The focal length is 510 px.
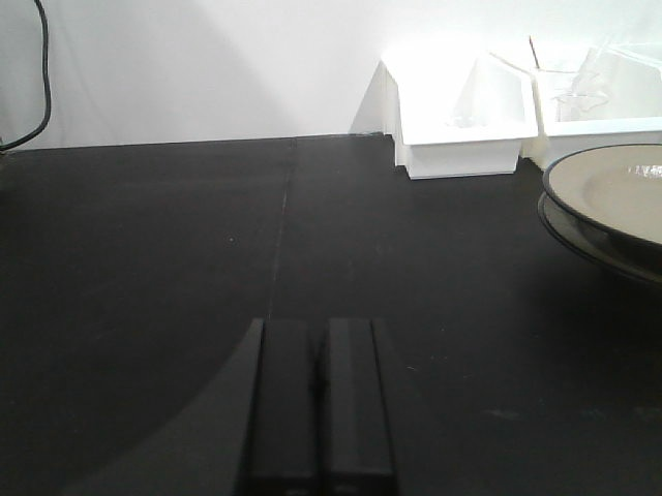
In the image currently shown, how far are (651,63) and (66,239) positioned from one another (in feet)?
2.34

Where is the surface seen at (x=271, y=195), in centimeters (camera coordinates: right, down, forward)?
(-5.7, -3.6, 62.1)

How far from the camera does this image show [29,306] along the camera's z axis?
0.44 m

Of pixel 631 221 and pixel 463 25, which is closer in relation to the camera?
pixel 631 221

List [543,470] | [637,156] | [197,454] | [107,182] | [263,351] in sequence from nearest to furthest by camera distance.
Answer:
[197,454]
[263,351]
[543,470]
[637,156]
[107,182]

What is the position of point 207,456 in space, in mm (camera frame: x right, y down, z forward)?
(-15, 31, 70)

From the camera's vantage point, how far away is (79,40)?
76.3 cm

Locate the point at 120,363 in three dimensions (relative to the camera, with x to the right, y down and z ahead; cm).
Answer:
(-14.2, 10.0, 37.2)

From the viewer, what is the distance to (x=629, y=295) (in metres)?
0.41

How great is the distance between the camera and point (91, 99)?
0.80 meters

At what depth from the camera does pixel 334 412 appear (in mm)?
85

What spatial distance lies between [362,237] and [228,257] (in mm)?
135

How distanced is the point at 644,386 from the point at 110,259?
17.81 inches

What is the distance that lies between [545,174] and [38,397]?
0.43 m

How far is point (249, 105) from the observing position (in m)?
0.81

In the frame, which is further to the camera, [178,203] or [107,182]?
[107,182]

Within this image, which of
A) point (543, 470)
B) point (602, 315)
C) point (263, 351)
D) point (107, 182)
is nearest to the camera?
point (263, 351)

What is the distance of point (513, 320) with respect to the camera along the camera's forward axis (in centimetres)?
38.6

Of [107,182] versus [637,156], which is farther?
[107,182]

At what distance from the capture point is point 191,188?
657 millimetres

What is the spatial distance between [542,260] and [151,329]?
0.34m

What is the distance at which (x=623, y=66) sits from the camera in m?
0.67

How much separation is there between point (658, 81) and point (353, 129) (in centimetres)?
40.9
